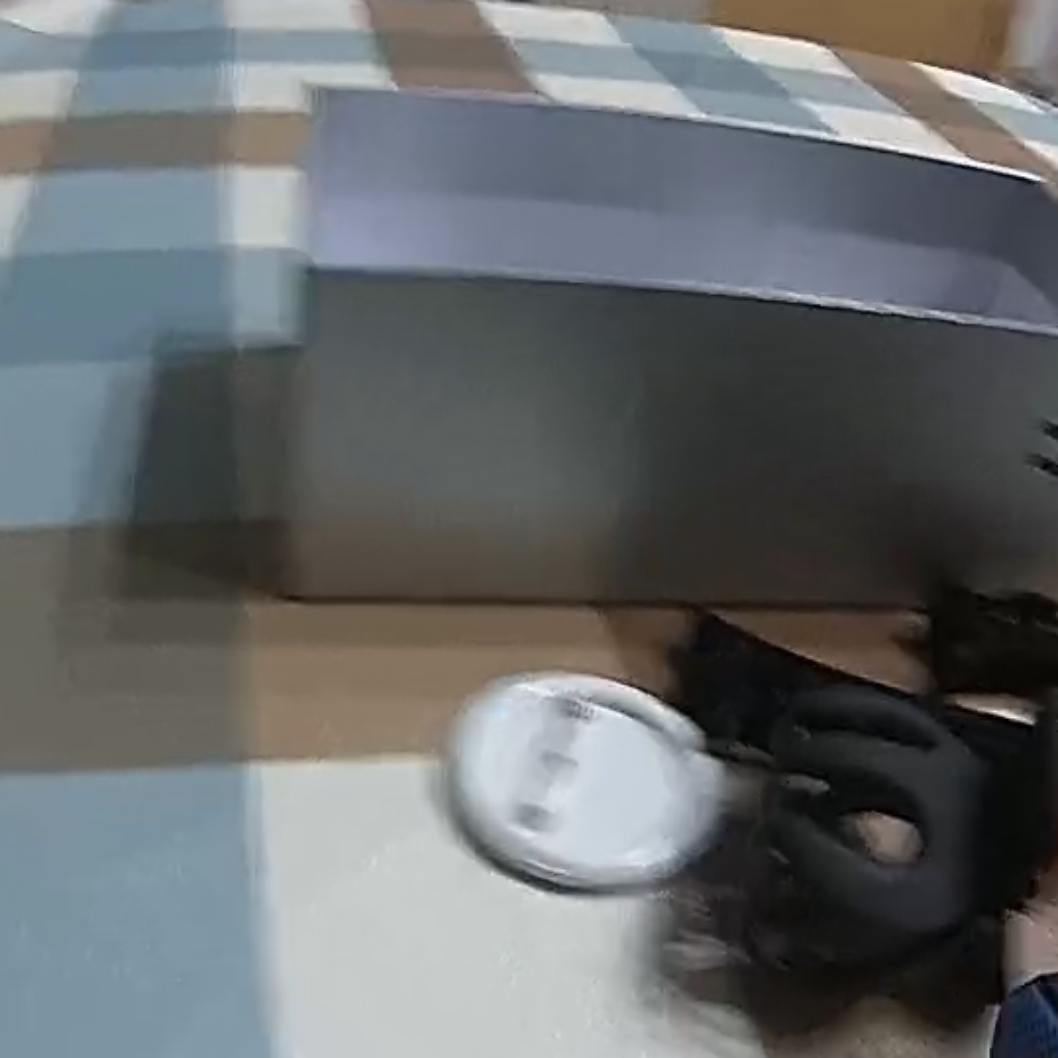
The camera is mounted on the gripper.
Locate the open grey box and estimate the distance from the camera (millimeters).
column 733, row 407, 194 mm
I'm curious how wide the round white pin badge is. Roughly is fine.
44 mm.
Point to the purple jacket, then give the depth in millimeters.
I can't tell, because I don't see any purple jacket.
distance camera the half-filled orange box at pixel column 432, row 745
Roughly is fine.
This photo doesn't show any half-filled orange box.
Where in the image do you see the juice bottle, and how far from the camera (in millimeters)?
This photo doesn't show any juice bottle.
